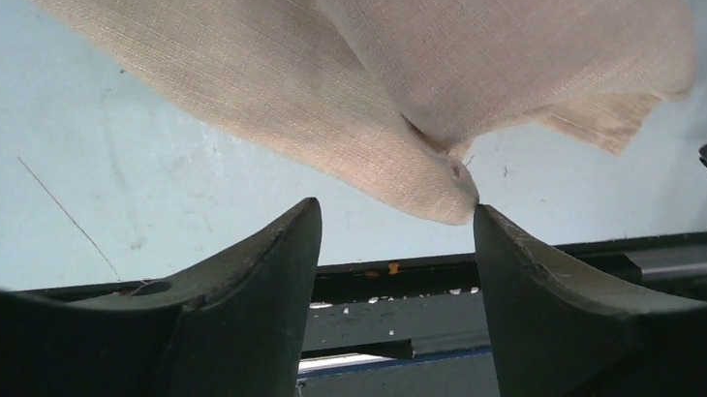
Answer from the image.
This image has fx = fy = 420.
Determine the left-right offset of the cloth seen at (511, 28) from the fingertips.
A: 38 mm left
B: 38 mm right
B
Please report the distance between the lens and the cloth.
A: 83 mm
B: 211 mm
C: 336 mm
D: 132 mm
D
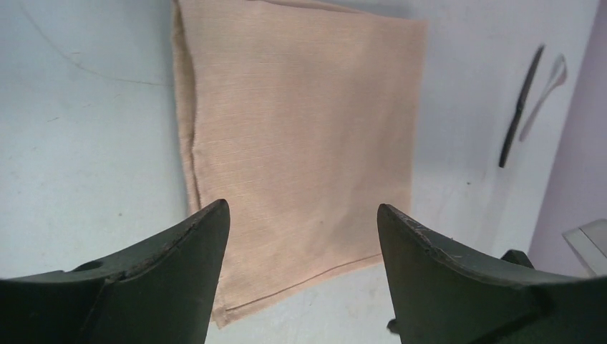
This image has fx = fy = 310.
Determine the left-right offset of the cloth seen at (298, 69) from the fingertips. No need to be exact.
4 mm left
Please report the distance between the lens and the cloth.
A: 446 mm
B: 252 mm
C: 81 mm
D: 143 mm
B
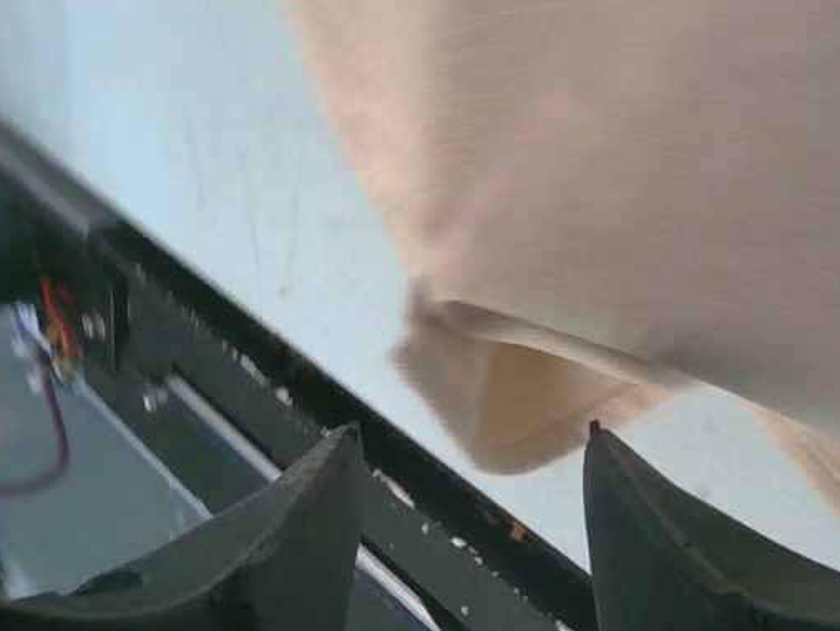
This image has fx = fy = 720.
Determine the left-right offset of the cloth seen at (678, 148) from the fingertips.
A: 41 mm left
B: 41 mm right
B
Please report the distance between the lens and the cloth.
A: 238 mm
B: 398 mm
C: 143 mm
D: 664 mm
C
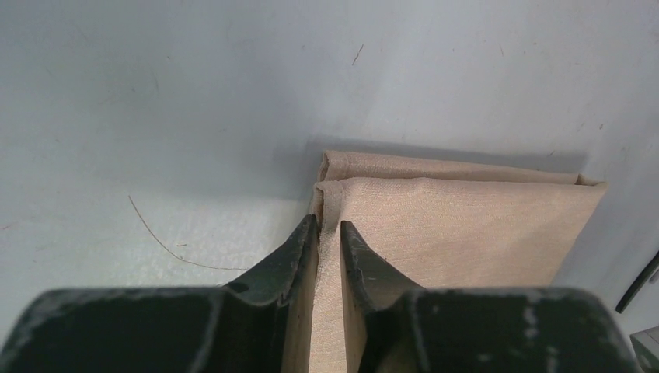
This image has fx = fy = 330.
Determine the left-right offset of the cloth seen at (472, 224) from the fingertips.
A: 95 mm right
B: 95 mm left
A
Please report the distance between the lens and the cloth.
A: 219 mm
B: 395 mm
A
